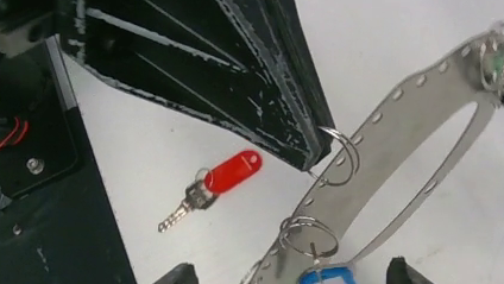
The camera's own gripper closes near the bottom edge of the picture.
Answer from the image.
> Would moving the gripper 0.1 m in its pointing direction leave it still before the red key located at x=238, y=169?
yes
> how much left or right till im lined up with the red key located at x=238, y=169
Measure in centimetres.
left by 4 cm
